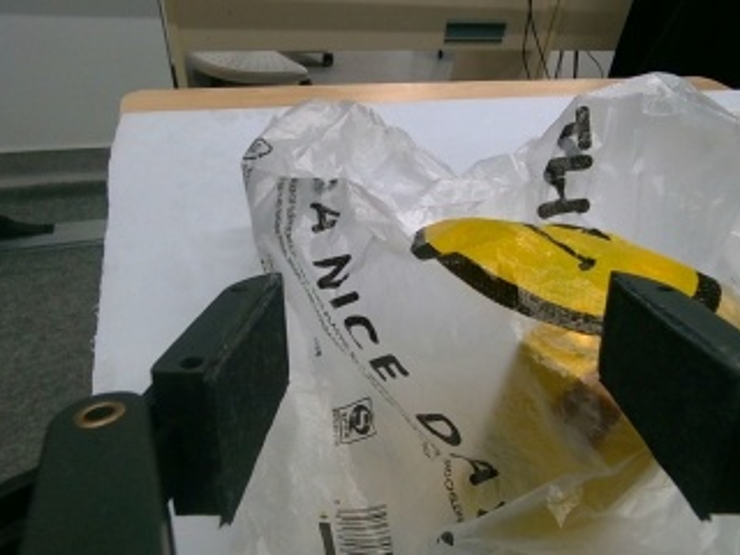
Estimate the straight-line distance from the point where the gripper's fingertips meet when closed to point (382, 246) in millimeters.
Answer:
40

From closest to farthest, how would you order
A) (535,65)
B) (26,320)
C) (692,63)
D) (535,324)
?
(535,324)
(26,320)
(692,63)
(535,65)

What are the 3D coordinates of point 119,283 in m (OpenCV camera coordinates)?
(-0.135, 0.003, 0.275)

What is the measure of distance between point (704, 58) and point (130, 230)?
62.00 inches

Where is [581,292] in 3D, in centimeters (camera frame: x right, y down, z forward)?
(5.2, 0.4, 12.1)

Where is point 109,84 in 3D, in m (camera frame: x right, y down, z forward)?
(-0.651, -0.484, 1.273)

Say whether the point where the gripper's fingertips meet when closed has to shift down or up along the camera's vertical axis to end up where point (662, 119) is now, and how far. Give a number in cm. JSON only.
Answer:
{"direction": "up", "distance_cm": 6.7}

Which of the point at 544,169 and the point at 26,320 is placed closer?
the point at 544,169

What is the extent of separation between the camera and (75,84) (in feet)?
4.090

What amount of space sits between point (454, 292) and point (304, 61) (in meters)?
2.201

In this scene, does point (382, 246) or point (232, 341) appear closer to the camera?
point (232, 341)

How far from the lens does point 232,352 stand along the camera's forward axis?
7.7cm

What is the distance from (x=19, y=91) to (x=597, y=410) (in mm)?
1502

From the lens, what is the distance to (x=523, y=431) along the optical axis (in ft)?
0.414

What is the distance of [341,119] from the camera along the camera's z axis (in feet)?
0.795

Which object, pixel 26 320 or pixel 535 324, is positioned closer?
pixel 535 324

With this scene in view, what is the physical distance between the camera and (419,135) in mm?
440

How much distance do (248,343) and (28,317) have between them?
1.190 metres

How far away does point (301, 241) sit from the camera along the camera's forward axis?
17.2 cm

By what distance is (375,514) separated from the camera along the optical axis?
0.179 meters

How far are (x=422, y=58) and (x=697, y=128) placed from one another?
2.323 meters

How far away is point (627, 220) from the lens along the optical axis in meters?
0.193

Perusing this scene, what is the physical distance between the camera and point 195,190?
346 millimetres

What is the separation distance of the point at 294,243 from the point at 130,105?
0.385 metres

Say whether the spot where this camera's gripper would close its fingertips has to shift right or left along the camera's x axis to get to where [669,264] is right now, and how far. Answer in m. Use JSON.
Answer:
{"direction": "right", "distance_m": 0.055}

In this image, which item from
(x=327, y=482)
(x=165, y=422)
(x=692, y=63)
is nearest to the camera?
(x=165, y=422)

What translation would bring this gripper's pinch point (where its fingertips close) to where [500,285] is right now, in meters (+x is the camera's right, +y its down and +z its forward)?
(0.017, -0.004, 0.012)
